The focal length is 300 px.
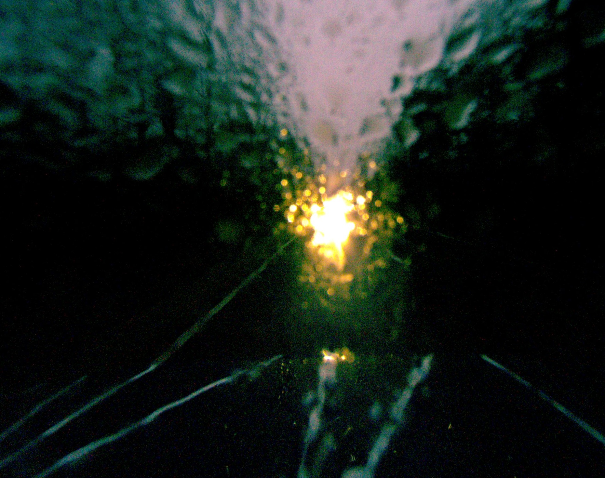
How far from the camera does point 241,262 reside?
9.22m

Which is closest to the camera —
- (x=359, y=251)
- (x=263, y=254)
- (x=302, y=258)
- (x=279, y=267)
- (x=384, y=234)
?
(x=279, y=267)

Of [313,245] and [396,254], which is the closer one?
[396,254]

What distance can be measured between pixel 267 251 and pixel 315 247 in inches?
67.1

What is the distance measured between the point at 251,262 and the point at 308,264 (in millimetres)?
1986

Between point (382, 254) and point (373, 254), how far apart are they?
255mm

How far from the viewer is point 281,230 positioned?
18.8 meters

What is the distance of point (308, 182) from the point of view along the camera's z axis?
251 feet

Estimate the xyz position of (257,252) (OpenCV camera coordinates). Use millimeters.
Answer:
(-1597, 484, 10990)

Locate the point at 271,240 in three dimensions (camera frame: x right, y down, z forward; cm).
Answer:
(-150, 5, 1458)

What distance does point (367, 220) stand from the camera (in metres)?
24.5

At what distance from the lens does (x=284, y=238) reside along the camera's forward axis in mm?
14347

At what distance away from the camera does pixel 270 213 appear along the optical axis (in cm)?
3980

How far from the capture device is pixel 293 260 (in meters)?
8.83

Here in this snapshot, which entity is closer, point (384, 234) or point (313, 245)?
point (313, 245)

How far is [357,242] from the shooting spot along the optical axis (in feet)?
38.9

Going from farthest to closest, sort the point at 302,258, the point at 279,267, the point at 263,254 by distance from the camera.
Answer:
1. the point at 263,254
2. the point at 302,258
3. the point at 279,267

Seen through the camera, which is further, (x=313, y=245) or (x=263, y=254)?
(x=313, y=245)

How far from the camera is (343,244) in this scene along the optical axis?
36.7ft

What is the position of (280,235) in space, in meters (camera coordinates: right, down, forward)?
(-1.19, -0.18, 16.09)

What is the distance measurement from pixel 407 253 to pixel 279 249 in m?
4.61

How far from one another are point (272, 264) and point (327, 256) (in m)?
1.76

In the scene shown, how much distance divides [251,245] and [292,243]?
5.99 ft
